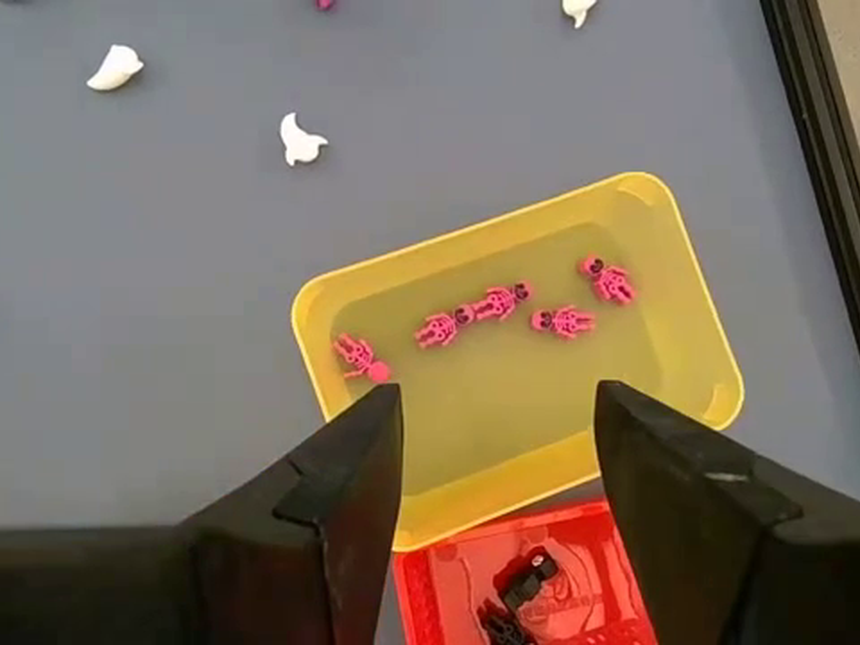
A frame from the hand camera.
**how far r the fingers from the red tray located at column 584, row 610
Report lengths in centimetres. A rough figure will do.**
26 centimetres

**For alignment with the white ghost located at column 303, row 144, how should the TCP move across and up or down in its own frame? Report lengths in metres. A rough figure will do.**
left by 0.09 metres, then up by 0.03 metres

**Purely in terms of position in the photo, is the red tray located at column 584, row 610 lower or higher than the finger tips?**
lower

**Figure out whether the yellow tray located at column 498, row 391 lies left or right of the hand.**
right

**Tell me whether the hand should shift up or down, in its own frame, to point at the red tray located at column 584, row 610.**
down

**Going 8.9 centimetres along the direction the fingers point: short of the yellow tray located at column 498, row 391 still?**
yes

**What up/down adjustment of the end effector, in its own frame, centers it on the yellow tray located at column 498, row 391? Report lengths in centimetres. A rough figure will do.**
down by 9 centimetres

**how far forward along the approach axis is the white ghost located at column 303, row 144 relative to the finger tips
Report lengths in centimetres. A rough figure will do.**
24 centimetres

